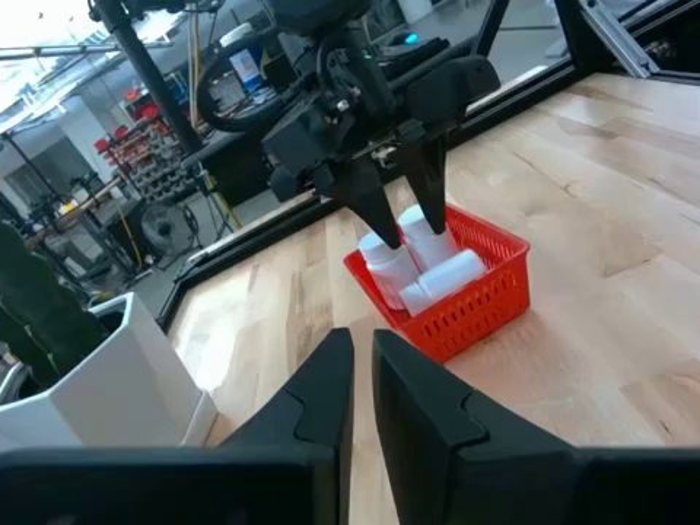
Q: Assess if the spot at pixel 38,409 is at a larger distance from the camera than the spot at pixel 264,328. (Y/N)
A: N.
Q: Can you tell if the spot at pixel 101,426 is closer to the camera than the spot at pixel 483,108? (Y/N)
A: Y.
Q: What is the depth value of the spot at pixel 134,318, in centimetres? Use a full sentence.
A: The camera is separated from the spot at pixel 134,318 by 39.2 centimeters.
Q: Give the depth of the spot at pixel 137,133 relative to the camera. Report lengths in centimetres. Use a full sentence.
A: Looking through the camera, the spot at pixel 137,133 is about 355.2 centimeters away.
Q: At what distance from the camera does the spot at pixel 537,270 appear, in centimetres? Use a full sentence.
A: The distance between the lens and the spot at pixel 537,270 is 41.5 centimeters.
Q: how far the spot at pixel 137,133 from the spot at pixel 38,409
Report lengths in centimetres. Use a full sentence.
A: The actual distance between the spot at pixel 137,133 and the spot at pixel 38,409 is close to 369.2 centimeters.
